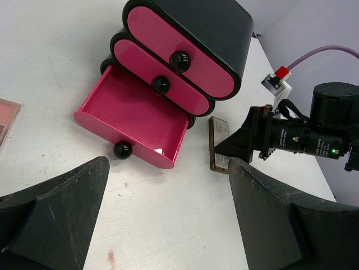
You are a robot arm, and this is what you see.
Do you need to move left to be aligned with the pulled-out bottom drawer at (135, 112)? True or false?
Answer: True
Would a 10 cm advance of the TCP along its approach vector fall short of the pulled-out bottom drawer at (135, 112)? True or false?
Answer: True
